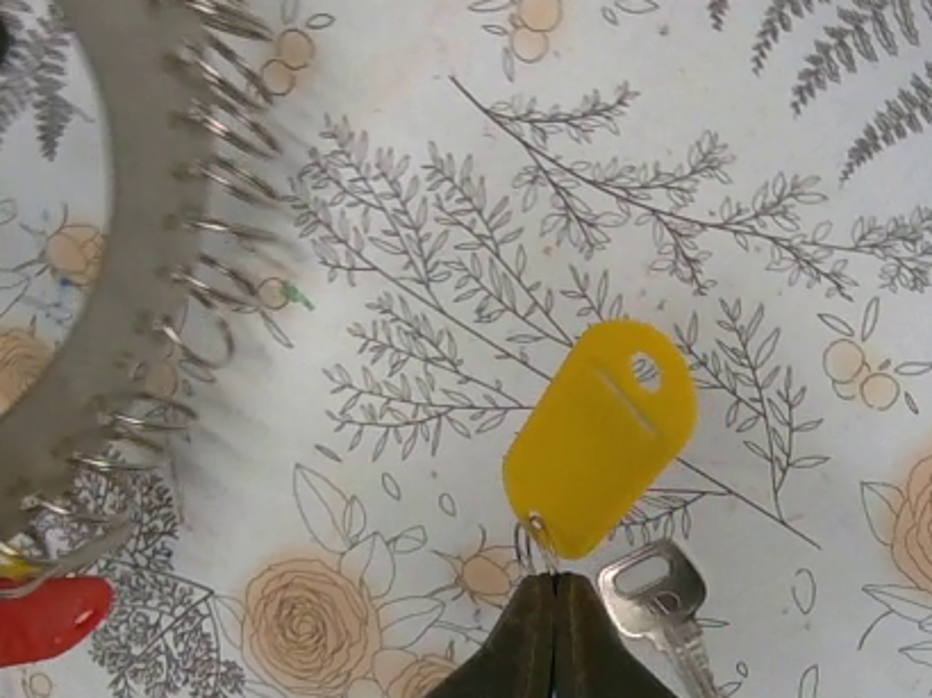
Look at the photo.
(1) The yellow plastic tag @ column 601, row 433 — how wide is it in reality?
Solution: Around 21 mm
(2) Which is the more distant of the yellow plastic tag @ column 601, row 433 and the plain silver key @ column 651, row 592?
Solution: The plain silver key
